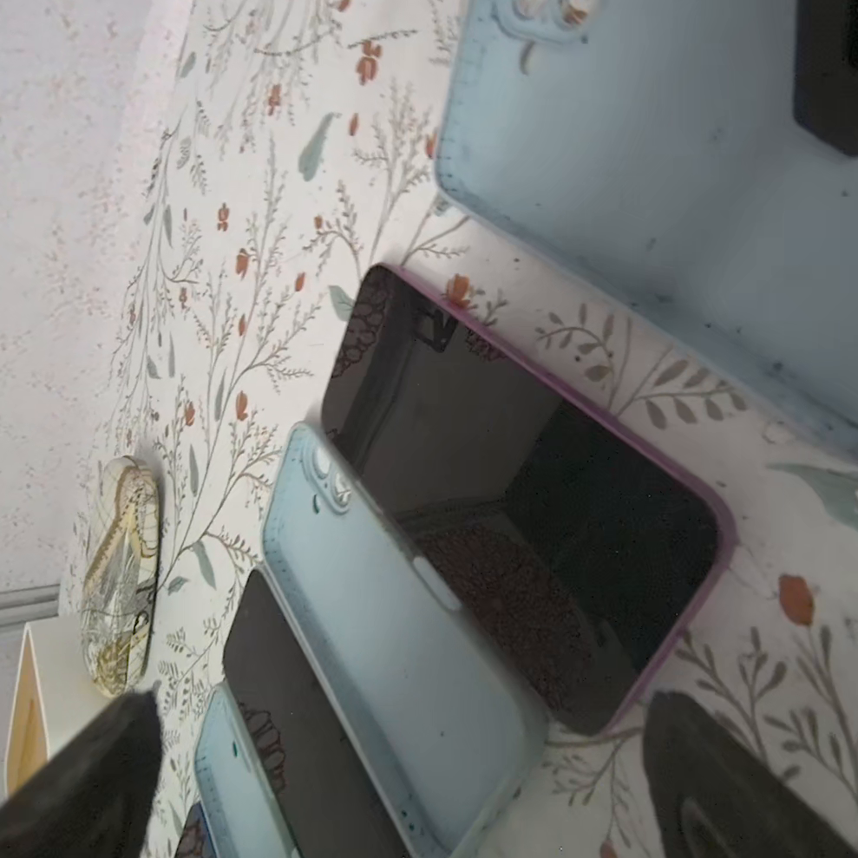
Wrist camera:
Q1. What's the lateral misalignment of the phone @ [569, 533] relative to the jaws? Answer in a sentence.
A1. For the fingers to line up with the phone @ [569, 533], the hand should shift 4.5 centimeters to the right.

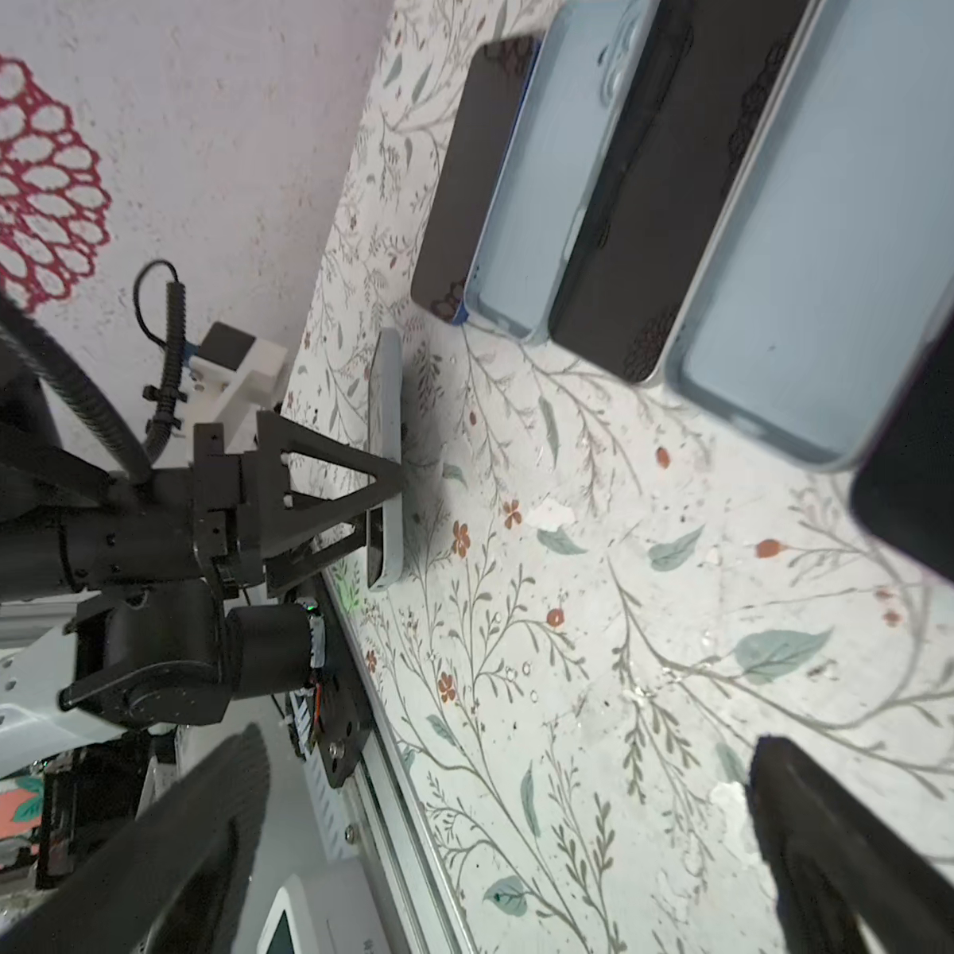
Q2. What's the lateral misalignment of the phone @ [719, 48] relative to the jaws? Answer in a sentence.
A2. For the fingers to line up with the phone @ [719, 48], the hand should shift 7.7 centimeters to the right.

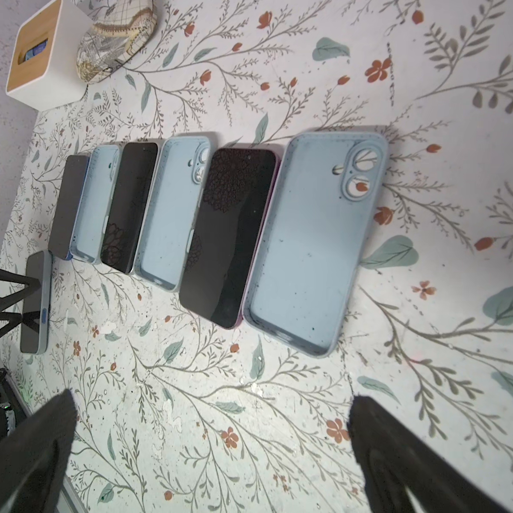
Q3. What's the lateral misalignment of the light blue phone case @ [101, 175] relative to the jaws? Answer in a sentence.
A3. For the fingers to line up with the light blue phone case @ [101, 175], the hand should shift 15.2 centimeters to the left.

